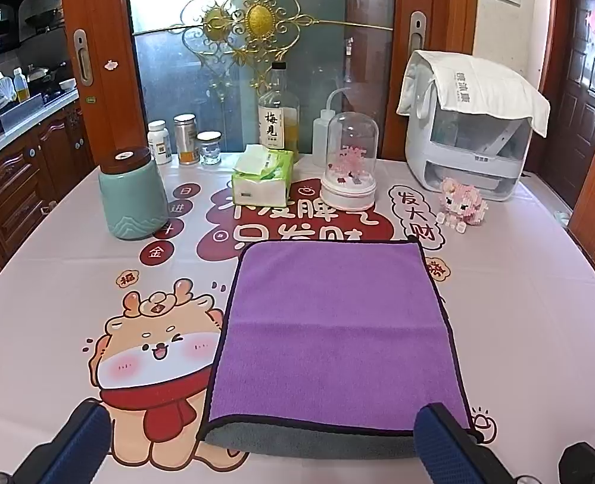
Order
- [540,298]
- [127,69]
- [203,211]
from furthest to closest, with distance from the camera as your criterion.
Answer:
[127,69], [203,211], [540,298]

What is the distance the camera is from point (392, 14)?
0.71 meters

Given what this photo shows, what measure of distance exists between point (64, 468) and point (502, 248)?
0.70 metres

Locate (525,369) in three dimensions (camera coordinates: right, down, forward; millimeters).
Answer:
(308, 152, 395)

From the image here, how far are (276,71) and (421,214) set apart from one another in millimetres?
412

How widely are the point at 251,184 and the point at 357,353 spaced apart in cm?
35.8

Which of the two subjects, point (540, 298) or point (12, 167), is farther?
point (12, 167)

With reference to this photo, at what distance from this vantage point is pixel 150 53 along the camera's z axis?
2.482 feet

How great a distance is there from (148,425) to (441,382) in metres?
0.33

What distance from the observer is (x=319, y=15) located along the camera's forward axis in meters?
0.72

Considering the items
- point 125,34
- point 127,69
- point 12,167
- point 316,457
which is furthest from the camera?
point 12,167

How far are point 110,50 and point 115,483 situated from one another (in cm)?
89.3

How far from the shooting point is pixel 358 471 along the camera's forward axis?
0.30 metres

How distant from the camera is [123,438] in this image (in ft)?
1.00

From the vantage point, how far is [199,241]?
1.890 ft

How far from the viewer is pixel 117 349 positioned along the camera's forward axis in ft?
1.30

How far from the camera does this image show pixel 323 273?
51.6 cm

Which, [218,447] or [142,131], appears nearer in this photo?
[218,447]

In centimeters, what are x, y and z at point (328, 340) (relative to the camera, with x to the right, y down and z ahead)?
(3.8, 11.5, 42.1)

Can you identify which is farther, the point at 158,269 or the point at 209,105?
the point at 209,105

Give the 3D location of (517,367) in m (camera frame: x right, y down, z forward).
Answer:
(0.294, 0.149, 0.399)

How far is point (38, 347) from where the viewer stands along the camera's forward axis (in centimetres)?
38.6

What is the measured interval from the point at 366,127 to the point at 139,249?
0.43 metres
